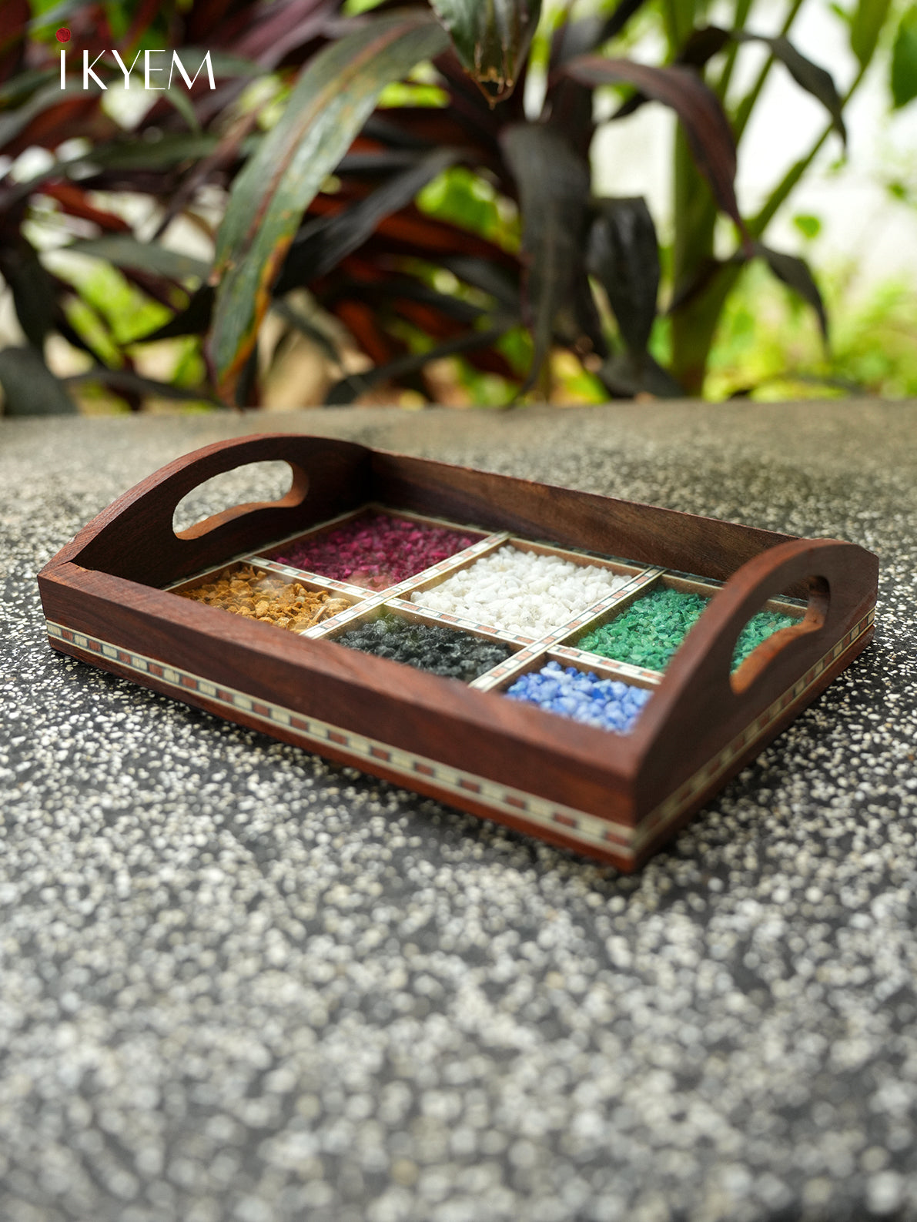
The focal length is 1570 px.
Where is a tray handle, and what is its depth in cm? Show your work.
Pixel: (228, 530)
Endpoints: (56, 557), (369, 457)
Apparent size = √((369 − 56)² + (557 − 457)²) = 329 px
True size ≈ 12.1 cm
Depth = focal length × true size ÷ apparent size = 1570 × 12.1 ÷ 329 = 57.7 cm
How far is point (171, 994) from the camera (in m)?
0.412
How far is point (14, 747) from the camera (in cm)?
50.3
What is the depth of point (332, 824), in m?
0.463
